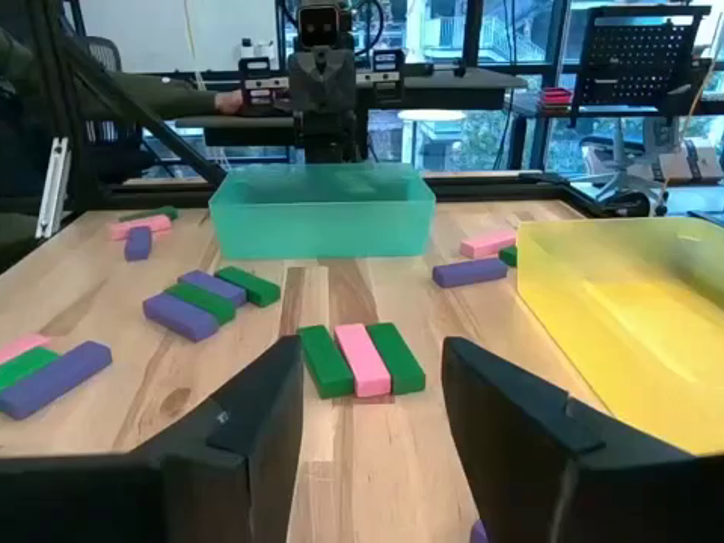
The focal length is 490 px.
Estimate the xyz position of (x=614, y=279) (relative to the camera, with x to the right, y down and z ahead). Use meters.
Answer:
(0.255, 0.008, 0.507)

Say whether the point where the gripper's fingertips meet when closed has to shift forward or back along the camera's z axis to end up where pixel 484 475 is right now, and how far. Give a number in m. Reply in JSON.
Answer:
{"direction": "back", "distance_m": 0.024}

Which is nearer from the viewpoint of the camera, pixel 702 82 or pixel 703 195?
pixel 702 82

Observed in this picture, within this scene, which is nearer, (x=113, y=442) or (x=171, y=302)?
(x=113, y=442)

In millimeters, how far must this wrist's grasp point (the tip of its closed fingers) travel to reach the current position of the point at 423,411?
239

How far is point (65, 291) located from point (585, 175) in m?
3.658

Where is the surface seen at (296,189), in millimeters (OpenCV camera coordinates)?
(-93, -115, 684)

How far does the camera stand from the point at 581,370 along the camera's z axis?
1.203 ft

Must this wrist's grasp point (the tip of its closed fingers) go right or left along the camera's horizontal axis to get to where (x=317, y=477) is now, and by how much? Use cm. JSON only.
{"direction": "left", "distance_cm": 3.1}

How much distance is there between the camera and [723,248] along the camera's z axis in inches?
18.26

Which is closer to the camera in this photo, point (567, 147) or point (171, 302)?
point (171, 302)

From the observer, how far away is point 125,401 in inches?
13.12

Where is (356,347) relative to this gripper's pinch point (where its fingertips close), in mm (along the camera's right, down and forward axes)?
(-10, 39, 264)

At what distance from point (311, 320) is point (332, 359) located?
8.5 centimetres

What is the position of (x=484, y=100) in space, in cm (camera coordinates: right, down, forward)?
(26.4, -37.0, 107.2)

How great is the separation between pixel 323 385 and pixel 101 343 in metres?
0.203

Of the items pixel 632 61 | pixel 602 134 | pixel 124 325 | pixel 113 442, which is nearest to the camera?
pixel 113 442

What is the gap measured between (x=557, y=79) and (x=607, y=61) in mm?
1740

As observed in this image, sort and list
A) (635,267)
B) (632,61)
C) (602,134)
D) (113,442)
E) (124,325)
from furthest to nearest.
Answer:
(602,134) > (632,61) > (635,267) > (124,325) > (113,442)

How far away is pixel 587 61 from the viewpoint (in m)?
2.118

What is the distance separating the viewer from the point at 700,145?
11.154ft

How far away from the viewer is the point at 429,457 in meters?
0.296

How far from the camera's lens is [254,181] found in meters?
0.673

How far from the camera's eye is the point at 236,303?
1.469ft

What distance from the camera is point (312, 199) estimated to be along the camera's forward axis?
69.3 cm

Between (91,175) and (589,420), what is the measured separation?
776 millimetres

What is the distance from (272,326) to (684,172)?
3813 mm
